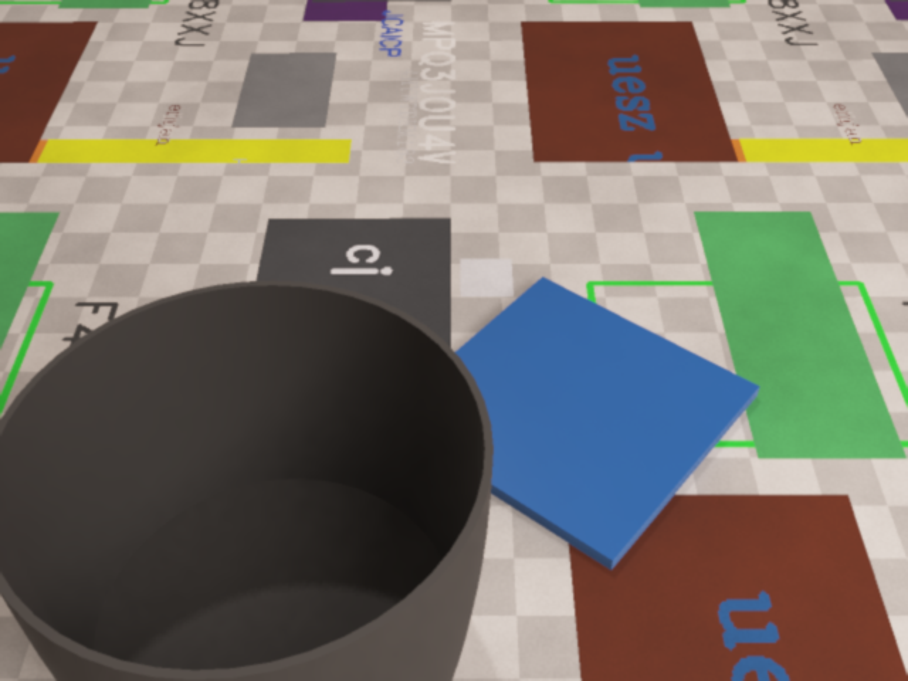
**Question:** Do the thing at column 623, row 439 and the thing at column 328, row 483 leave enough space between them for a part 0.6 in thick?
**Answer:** Yes

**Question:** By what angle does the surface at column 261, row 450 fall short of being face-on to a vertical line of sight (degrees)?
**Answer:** 82 deg

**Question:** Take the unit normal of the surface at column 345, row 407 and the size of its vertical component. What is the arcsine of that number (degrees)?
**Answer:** 6 deg

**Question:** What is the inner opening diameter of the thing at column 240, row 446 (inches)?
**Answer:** 4.0 in

